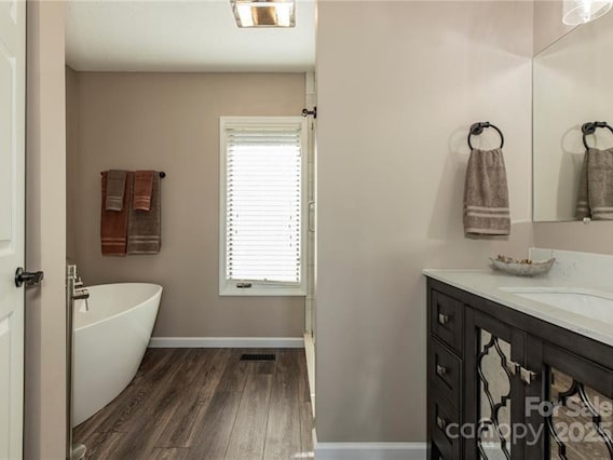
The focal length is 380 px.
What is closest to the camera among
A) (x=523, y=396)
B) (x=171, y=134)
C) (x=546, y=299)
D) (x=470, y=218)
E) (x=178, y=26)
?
(x=523, y=396)

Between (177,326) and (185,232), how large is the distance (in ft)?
2.88

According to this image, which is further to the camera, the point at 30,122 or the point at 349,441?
the point at 349,441

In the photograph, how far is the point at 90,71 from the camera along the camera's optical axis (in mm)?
3482

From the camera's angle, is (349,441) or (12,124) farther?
(349,441)

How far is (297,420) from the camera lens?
2.27 metres

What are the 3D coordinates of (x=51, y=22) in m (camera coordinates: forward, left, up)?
(1.41, 0.96, 0.78)

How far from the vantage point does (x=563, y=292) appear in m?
1.49

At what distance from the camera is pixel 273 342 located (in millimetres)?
3578

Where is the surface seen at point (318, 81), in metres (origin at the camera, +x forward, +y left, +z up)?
(1.91, -0.06, 0.73)

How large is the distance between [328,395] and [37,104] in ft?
5.68

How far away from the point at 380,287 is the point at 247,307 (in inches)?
77.1

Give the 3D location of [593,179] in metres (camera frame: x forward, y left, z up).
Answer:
(1.65, -1.19, 0.21)

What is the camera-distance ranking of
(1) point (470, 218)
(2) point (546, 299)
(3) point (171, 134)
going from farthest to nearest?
(3) point (171, 134) → (1) point (470, 218) → (2) point (546, 299)

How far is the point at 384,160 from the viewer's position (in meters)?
1.92

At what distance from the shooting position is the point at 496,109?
1.95m

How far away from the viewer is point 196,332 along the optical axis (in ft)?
11.7

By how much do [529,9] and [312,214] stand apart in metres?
2.08

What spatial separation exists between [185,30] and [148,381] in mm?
2589

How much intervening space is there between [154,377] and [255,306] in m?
1.07

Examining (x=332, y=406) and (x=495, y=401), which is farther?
(x=332, y=406)

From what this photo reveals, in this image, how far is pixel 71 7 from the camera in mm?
2489

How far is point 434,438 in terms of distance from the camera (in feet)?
5.90
